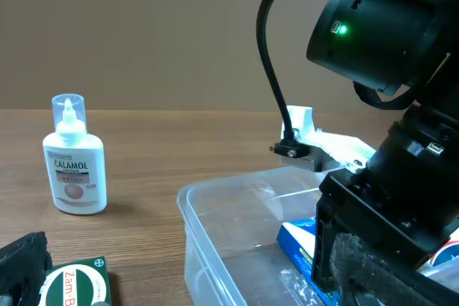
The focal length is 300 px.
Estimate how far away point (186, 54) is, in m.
0.584
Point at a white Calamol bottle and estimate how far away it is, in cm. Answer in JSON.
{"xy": [73, 147], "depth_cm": 29.5}
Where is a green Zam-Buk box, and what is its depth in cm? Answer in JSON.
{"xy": [76, 284], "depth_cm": 23.8}
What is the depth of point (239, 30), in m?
0.577
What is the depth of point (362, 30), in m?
0.161
